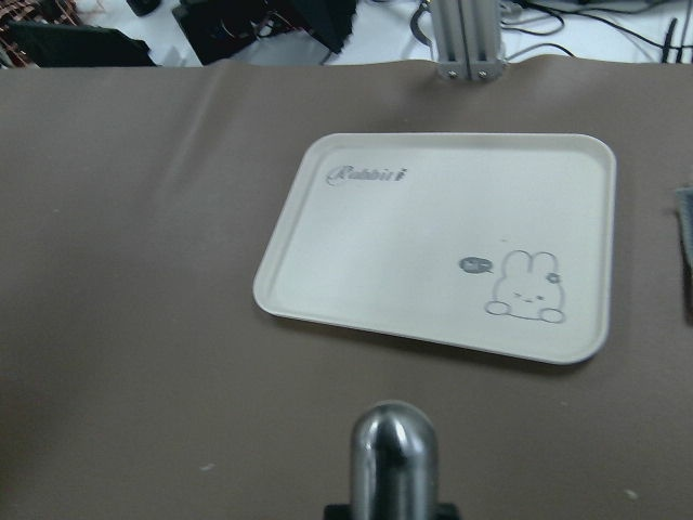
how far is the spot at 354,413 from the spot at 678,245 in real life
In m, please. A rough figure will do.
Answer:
The distance is about 0.29 metres.
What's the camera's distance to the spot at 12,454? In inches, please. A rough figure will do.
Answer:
The camera is 19 inches from the spot at 12,454.
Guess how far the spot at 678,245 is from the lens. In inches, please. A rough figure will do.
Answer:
Maybe 15 inches.
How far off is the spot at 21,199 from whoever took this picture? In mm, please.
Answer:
711 millimetres or so.
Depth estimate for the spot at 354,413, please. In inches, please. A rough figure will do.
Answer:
It's 16 inches away.
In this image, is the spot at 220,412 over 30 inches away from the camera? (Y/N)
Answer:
N
